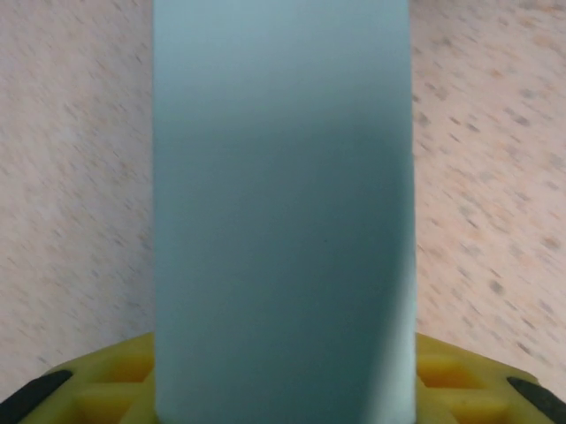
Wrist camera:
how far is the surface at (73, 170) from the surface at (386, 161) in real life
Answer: roughly 22.9 cm
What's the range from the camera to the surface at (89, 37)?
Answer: roughly 21.8 cm
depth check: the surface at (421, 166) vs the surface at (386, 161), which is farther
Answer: the surface at (421, 166)
